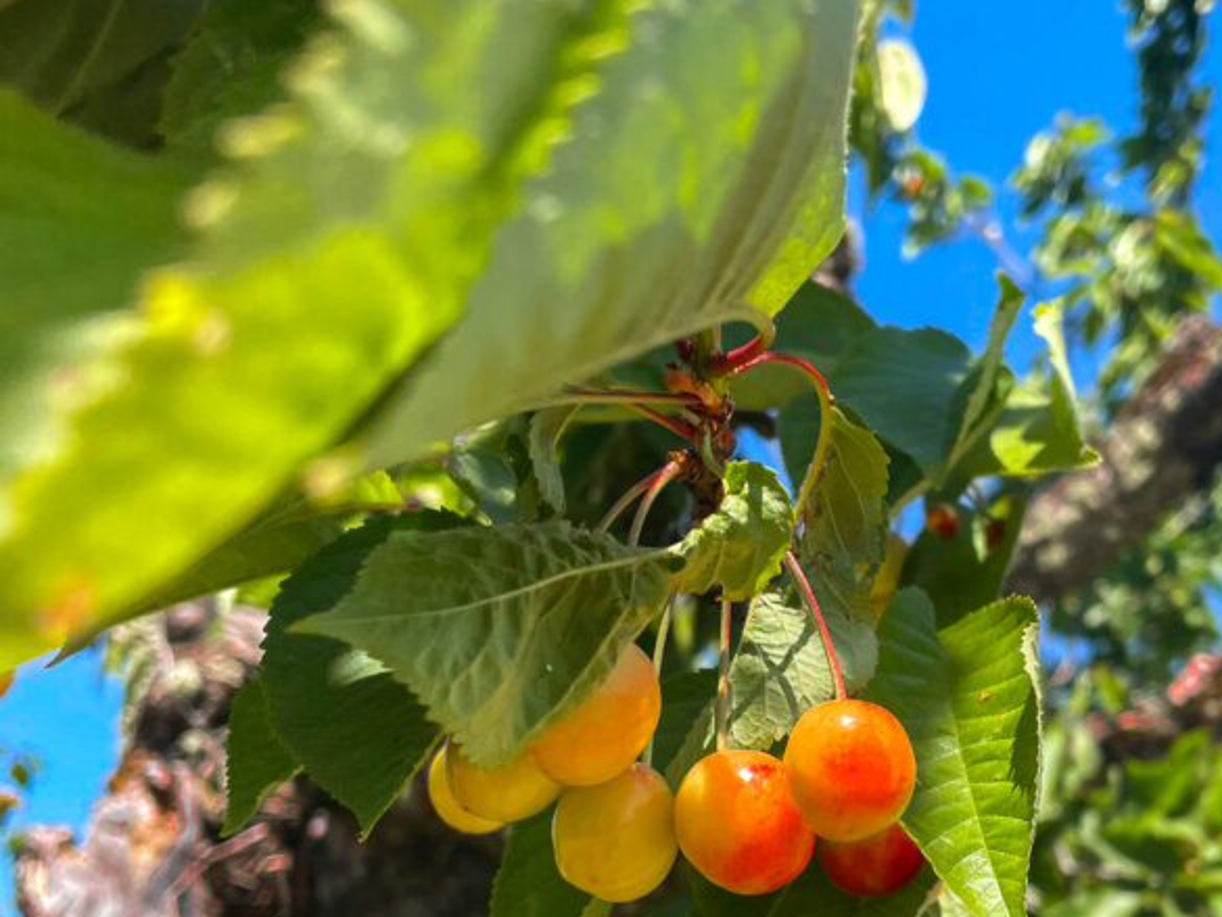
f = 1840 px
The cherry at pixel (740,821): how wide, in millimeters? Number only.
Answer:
22
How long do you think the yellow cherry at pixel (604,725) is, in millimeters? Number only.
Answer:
20
